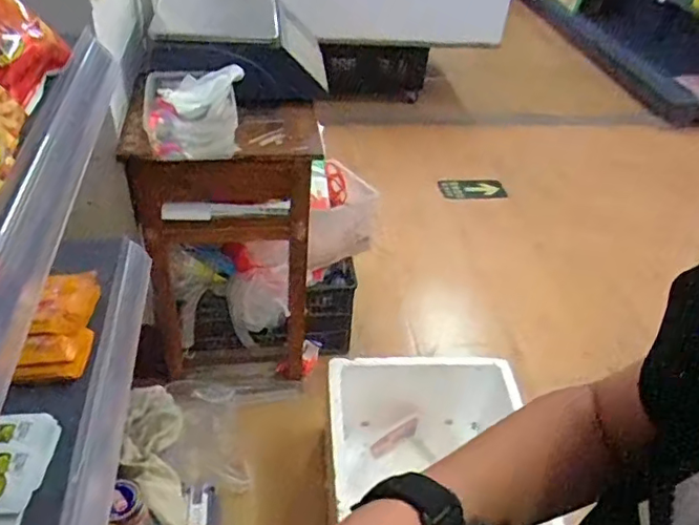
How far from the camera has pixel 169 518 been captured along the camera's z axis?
0.89 meters

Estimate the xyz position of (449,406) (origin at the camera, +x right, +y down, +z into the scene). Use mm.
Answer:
(292, 420, 1714)

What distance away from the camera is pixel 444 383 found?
1.69 metres

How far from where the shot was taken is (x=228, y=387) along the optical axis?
5.473 ft

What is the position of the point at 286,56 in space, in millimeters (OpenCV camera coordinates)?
(-140, -455, 1299)

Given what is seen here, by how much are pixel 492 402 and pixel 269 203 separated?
3.201 ft

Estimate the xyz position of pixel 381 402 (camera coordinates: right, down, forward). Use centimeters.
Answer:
(8.9, 38.8, 163.1)

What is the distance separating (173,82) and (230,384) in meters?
0.84

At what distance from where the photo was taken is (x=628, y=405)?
376 millimetres

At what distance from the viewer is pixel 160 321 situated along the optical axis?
1520mm

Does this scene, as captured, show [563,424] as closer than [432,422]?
Yes

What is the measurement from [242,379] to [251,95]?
79.3cm

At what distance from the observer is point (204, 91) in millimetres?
1218

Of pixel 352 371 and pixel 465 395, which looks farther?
pixel 465 395

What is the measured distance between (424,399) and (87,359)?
3.860ft

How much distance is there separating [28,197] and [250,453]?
1200 mm

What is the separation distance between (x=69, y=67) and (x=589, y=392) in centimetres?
52.4

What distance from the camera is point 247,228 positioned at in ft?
4.38

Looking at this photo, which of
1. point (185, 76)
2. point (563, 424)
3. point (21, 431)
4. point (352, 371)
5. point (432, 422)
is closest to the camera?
point (563, 424)

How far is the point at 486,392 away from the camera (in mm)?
1758

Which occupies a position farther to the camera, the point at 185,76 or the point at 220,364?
the point at 220,364

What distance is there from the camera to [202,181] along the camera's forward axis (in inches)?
47.92

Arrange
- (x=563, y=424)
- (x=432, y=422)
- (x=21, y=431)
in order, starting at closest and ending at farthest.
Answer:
(x=563, y=424) → (x=21, y=431) → (x=432, y=422)
